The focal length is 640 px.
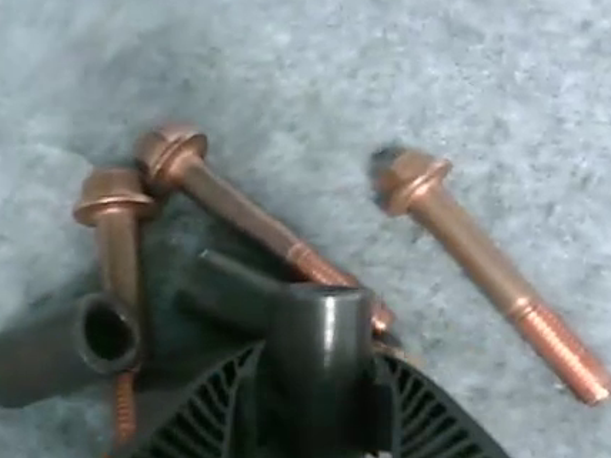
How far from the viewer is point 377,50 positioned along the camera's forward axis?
0.593 ft

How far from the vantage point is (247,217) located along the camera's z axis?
6.10 inches

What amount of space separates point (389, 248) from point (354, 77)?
0.166ft

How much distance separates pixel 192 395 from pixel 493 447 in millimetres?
49

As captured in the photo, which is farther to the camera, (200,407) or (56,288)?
(56,288)

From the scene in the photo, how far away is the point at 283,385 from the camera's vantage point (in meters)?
0.117

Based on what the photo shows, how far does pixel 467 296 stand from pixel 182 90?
0.094m

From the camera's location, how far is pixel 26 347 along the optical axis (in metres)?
0.136

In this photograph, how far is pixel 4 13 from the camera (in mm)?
190

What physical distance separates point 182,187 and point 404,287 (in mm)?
59

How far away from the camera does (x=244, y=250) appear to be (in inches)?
6.33

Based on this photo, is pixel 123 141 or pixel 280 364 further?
pixel 123 141

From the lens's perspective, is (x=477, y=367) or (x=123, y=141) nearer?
(x=477, y=367)

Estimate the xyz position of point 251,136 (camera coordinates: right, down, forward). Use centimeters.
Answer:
(-1.4, -2.5, 17.2)

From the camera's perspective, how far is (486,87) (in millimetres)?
175

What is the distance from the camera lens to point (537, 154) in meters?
0.167

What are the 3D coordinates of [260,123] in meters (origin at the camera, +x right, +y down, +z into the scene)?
(-0.012, -0.028, 0.174)
